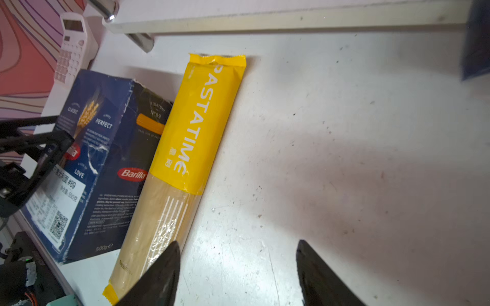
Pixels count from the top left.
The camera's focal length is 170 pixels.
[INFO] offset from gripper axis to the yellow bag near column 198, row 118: 1.5in to the left; 1.3in up
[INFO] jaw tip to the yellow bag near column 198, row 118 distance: 5.3in
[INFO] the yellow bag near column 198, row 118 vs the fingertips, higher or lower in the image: higher
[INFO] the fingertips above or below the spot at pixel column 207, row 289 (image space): above
